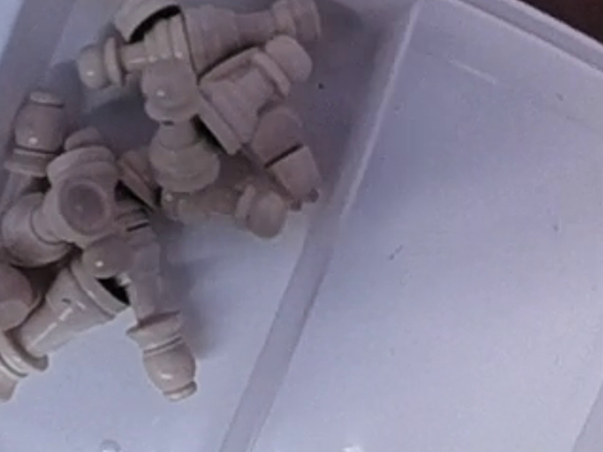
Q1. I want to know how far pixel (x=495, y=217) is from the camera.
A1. roughly 16.9 centimetres

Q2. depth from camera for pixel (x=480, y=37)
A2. roughly 14.4 centimetres

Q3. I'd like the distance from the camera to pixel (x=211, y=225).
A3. roughly 16.1 centimetres

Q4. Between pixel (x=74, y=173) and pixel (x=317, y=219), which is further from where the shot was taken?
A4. pixel (x=317, y=219)

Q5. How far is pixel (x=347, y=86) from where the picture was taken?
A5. roughly 15.9 centimetres

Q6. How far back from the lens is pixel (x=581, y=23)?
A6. roughly 17.1 centimetres

